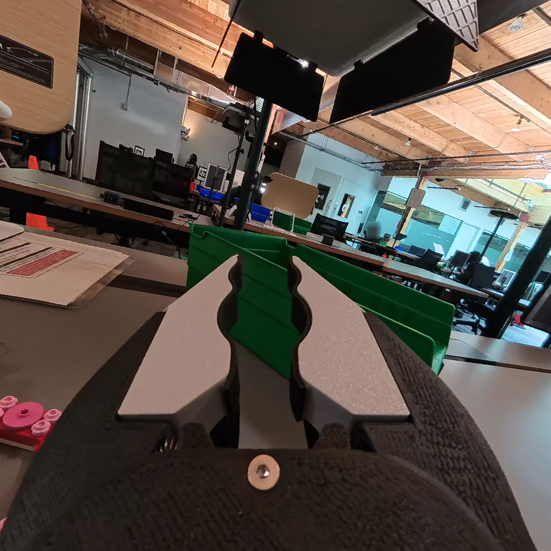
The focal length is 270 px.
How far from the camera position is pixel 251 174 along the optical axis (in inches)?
20.51

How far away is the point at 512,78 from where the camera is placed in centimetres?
367.8

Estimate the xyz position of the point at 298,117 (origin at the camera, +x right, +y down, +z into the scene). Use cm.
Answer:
(37.9, -271.7, 483.8)

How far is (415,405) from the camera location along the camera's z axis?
0.216 feet

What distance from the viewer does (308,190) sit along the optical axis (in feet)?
5.852

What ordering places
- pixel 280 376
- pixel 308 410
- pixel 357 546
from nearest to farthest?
pixel 357 546 → pixel 308 410 → pixel 280 376

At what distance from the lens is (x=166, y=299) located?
1.137 ft

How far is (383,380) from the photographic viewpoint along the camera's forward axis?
0.071 metres

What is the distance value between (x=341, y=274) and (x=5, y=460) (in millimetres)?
397

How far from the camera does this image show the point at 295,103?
0.494 meters

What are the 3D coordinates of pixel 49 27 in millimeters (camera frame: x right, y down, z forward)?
(-295, -320, 352)

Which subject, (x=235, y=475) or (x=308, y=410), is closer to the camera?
(x=235, y=475)

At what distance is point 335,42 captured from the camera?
16.10 inches

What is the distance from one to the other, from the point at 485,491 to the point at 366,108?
1.581 feet

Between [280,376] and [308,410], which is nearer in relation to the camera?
[308,410]

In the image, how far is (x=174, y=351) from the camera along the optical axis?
78 mm

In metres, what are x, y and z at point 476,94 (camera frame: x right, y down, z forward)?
(3.115, -2.820, 4.491)

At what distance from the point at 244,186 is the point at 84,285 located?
328mm

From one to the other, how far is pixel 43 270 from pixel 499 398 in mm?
685

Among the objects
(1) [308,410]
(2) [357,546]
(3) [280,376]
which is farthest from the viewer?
(3) [280,376]

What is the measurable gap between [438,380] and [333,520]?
0.046 metres

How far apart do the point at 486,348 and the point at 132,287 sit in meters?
0.867
